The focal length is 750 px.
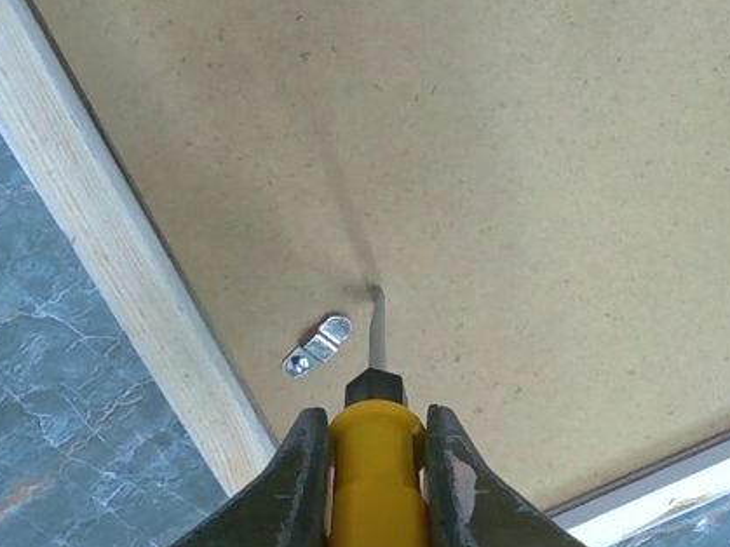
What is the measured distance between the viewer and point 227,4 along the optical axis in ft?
0.54

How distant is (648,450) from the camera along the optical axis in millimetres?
236

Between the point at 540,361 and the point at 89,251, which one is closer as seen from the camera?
the point at 89,251

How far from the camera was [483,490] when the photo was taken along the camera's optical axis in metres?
0.10

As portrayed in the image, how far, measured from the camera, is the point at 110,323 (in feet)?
0.65

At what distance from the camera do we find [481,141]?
0.610 feet

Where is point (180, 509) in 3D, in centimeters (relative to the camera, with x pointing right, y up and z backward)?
(-5.6, -7.2, -22.5)

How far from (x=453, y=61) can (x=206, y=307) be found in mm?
84

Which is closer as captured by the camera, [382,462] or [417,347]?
[382,462]

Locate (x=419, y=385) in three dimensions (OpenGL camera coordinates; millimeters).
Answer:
(15, -32, -211)

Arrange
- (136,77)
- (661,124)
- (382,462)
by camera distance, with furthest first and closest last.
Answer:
(661,124)
(136,77)
(382,462)

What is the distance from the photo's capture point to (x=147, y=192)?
178mm

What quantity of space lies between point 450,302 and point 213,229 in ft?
0.21

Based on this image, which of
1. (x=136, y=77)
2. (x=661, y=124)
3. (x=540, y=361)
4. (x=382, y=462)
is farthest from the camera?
(x=540, y=361)

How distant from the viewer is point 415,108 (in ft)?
0.59

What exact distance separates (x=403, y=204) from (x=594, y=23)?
6.2 cm

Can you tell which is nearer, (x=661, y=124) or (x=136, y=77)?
(x=136, y=77)

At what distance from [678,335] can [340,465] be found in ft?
0.48

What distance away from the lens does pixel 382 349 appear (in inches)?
7.89

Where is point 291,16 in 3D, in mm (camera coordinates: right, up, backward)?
(-16, 55, -168)

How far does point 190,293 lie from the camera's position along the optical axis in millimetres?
192

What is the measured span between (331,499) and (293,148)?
9.9 centimetres

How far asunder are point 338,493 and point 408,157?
0.10 m
